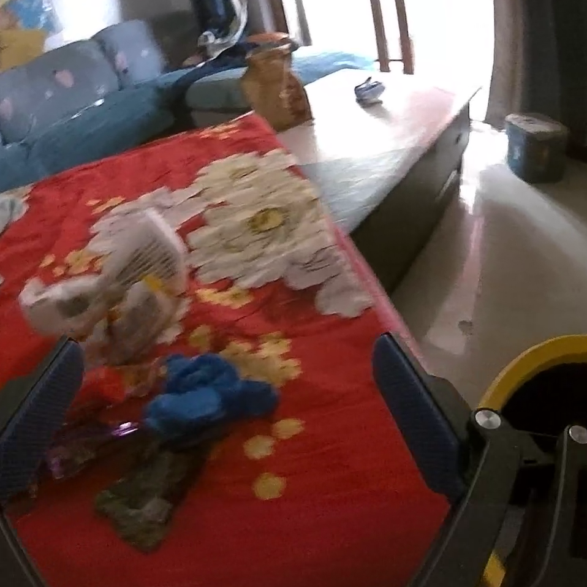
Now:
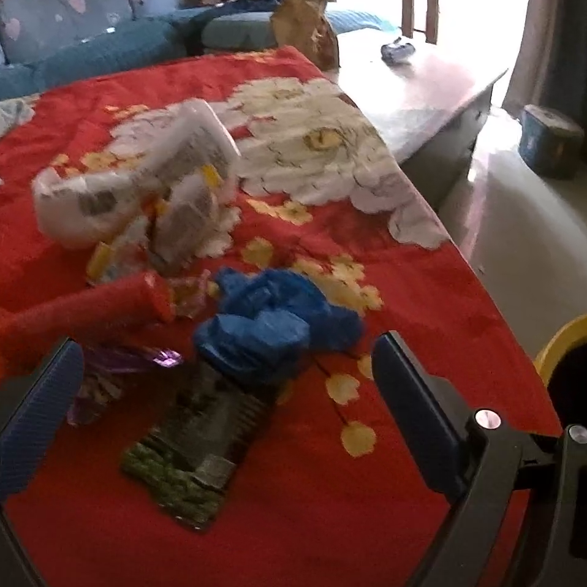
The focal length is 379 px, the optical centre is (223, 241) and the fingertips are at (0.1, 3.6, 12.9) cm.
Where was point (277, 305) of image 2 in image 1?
[207, 383]
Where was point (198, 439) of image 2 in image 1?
[143, 487]
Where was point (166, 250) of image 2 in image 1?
[128, 342]
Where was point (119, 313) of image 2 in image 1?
[83, 400]
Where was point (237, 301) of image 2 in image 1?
[175, 382]
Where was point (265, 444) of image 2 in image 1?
[196, 490]
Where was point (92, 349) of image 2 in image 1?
[69, 424]
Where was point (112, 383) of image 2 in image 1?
[86, 448]
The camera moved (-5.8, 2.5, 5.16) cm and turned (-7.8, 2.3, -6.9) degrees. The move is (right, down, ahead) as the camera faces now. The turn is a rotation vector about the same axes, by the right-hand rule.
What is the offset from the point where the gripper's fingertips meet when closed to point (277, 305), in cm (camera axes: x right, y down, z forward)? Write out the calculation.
Match in image 1: (207, 383)
Lens distortion: small
With the camera's turn undone = (207, 383) rotated by (7.8, -2.3, 6.9) degrees = (179, 323)
Disparity in x = 179 − 277 = -98 px
Pixels from centre = 179 − 223 = -44 px
Depth = (focal length × move right − pixels from centre × move ahead) ÷ disparity = (379 × (-5.8) − (-44) × 5.16) ÷ (-98) = (-2198.2 − (-227.04)) ÷ (-98) = -1971.16 ÷ (-98) = 20.1 cm
Right of the camera = (x − centre x) × depth ÷ focal length = (277 − 223) × 20.1 ÷ 379 = 2.9 cm
Down from the camera = (y − centre y) × depth ÷ focal length = (305 − 241) × 20.1 ÷ 379 = 3.4 cm
Offset = (right, down, depth) − fingertips = (2.9, 3.4, 20.1) − (0.1, 3.6, 12.9) = (2.8, -0.2, 7.2) cm
Between the fingers? no
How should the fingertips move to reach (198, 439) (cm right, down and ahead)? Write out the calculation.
Match in image 1: (143, 487)
Lens distortion: too large to triangulate
Estimated depth ≈ 14.4 cm
Right of the camera ≈ -1.0 cm
Down from the camera ≈ 8.3 cm
Offset = (right, down, depth) − fingertips = (-1.0, 8.3, 14.4) − (0.1, 3.6, 12.9) = (-1.1, 4.7, 1.5) cm
Between the fingers? no
